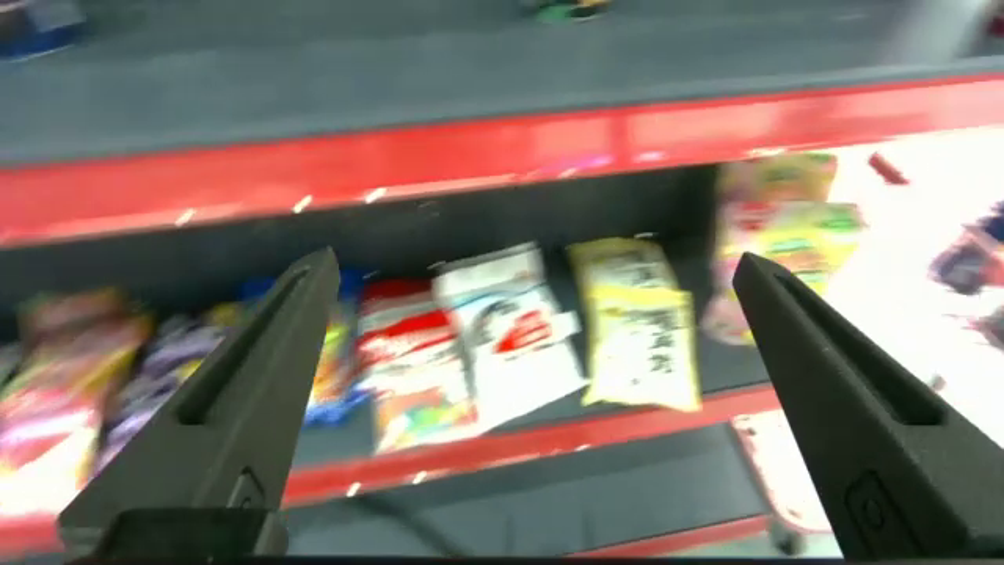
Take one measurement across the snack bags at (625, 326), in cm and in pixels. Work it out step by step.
Physical span ≈ 14.6 cm
Edges: (587, 330), (694, 319)
Span in pixels = sqrt((694 - 587)^2 + (330 - 319)^2) = 108 px
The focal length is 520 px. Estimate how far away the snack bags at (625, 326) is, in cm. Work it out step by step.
Depth = focal length * physical span / span in pixels = 520 * 14.6 / 108 = 70.3 cm
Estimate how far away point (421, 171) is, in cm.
31.8
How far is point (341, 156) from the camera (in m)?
0.309
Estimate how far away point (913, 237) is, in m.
0.671
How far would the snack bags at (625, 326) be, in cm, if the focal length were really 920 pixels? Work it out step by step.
Depth = focal length * physical span / span in pixels = 920 * 14.6 / 108 = 124.4 cm
